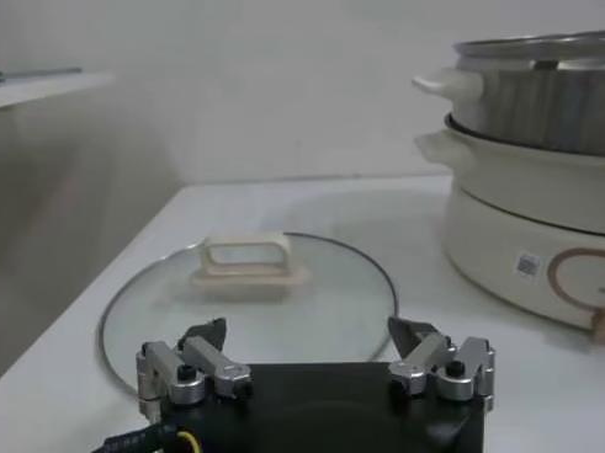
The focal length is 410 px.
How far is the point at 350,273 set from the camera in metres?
0.433

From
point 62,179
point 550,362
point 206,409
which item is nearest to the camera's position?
point 206,409

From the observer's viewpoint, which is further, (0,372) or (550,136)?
(0,372)

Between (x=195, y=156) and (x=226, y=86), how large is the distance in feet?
0.440

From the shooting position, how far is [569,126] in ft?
0.921

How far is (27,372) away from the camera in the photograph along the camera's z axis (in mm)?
322

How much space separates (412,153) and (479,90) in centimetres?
37.7

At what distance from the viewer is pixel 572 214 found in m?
0.301

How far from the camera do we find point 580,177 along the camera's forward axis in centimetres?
28.7

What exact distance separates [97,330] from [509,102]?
1.309 feet

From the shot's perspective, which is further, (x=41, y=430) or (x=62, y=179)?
(x=62, y=179)

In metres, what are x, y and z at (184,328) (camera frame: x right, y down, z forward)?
(-0.108, 0.093, 0.364)

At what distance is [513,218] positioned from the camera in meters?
0.337

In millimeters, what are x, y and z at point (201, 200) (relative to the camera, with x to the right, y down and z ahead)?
(-169, -44, 670)

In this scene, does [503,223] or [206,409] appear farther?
[503,223]

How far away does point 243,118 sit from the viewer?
27.25 inches

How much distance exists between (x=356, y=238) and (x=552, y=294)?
23.2 cm

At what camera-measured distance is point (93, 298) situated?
419mm

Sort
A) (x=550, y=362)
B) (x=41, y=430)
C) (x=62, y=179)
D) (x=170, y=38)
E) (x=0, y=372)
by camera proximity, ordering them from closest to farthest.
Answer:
1. (x=41, y=430)
2. (x=550, y=362)
3. (x=170, y=38)
4. (x=62, y=179)
5. (x=0, y=372)

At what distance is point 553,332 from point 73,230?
2.578 feet

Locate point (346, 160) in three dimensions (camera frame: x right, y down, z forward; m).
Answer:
(0.077, -0.115, 0.717)

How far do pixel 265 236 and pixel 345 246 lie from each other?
0.461 ft

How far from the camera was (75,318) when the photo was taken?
1.273ft
